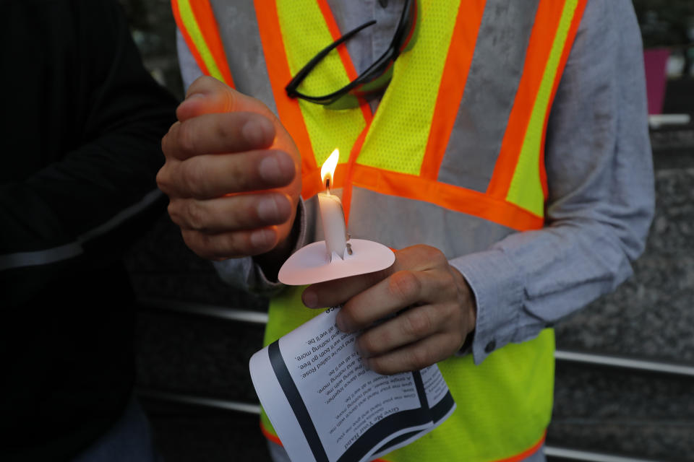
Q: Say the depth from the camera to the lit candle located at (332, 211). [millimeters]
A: 354 millimeters
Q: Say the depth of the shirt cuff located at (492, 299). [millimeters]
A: 497 millimeters
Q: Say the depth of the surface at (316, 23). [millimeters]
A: 520 millimeters
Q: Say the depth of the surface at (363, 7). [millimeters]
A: 522 millimeters
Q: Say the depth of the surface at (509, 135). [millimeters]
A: 516 millimeters
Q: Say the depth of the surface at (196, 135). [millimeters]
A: 364 millimeters
